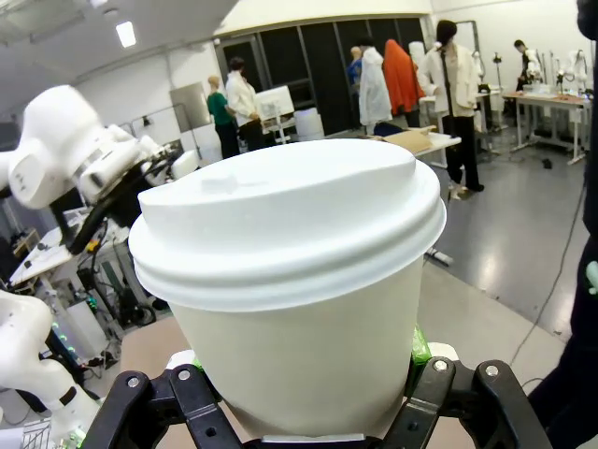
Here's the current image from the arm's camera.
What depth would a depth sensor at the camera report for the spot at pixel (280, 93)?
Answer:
In this image, the depth of the spot at pixel (280, 93) is roughly 15.9 feet.
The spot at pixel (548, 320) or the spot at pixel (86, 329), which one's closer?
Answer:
Looking at the spot at pixel (86, 329) and the spot at pixel (548, 320), the camera sits closer to the spot at pixel (548, 320).
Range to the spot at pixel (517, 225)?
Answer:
Seen from the camera, the spot at pixel (517, 225) lies at a depth of 7.6 feet.
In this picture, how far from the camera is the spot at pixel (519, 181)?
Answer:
By my estimate, the spot at pixel (519, 181) is 10.0 feet from the camera.
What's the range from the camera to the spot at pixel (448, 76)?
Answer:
The spot at pixel (448, 76) sits 8.3 feet from the camera.
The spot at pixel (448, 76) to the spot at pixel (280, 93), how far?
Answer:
The real-world distance between the spot at pixel (448, 76) and the spot at pixel (280, 93) is approximately 9.4 feet.
